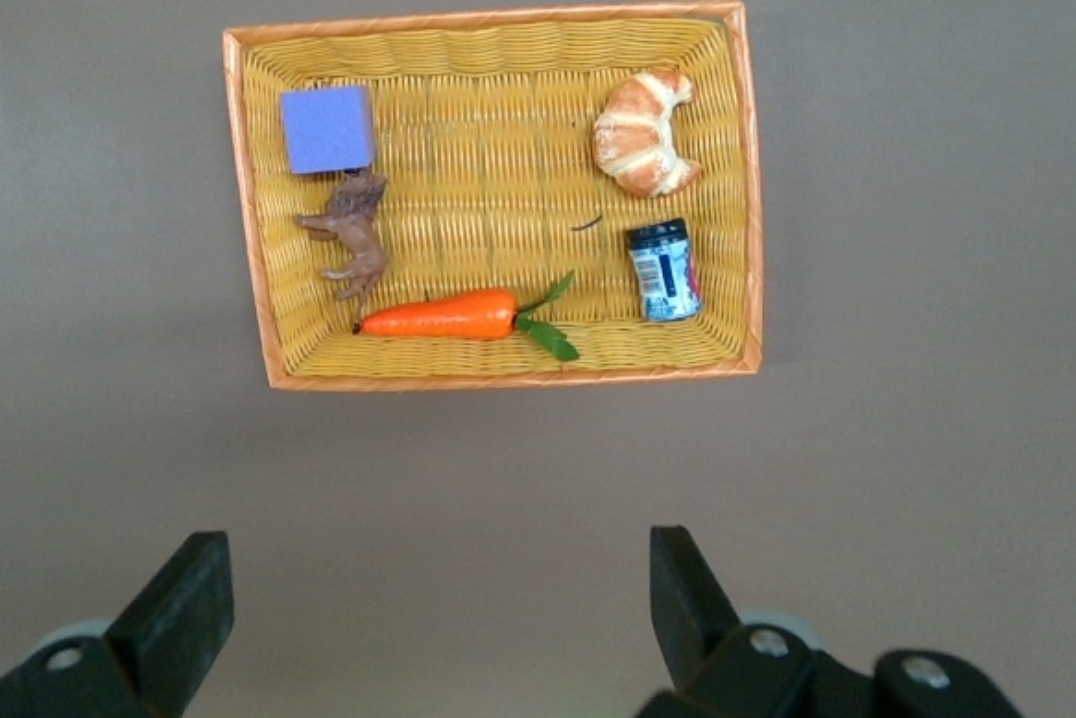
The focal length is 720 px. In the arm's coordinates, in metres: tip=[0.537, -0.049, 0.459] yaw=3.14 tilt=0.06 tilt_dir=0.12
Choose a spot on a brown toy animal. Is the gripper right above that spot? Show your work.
Brown toy animal: at (347, 222)
Spot straight below the gripper: (503, 285)
Gap right in the picture ≈ -0.123 m
Gap up in the picture ≈ 0.056 m
Picture right, in the arm's axes = (cos(yaw), sin(yaw)) = (cos(3.14), sin(3.14)) = (-1.000, 0.002)
Picture up, in the arm's axes = (-sin(yaw), cos(yaw)) = (-0.002, -1.000)
Move = gap right · picture right + gap up · picture up = -0.123 · (-1.000, 0.002) + 0.056 · (-0.002, -1.000) = (0.123, -0.056) m
Goal = tip + move = (0.537, -0.049) + (0.123, -0.056) = (0.660, -0.105) m
Distance to move = √(0.123² + (-0.056)²) = 0.135 m
Lined up (within 0.02 m)? 0.135 ≥ 0.02, so no
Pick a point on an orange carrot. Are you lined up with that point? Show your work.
Orange carrot: at (482, 312)
Spot straight below the gripper: (503, 285)
Gap right in the picture ≈ -0.016 m
Gap up in the picture ≈ -0.018 m
Picture right, in the arm's axes = (cos(yaw), sin(yaw)) = (cos(3.14), sin(3.14)) = (-1.000, 0.002)
Picture up, in the arm's axes = (-sin(yaw), cos(yaw)) = (-0.002, -1.000)
Move = gap right · picture right + gap up · picture up = -0.016 · (-1.000, 0.002) + (-0.018) · (-0.002, -1.000) = (0.016, 0.018) m
Goal = tip + move = (0.537, -0.049) + (0.016, 0.018) = (0.553, -0.031) m
Distance to move = √(0.016² + 0.018²) = 0.024 m
Lined up (within 0.02 m)? 0.024 ≥ 0.02, so no
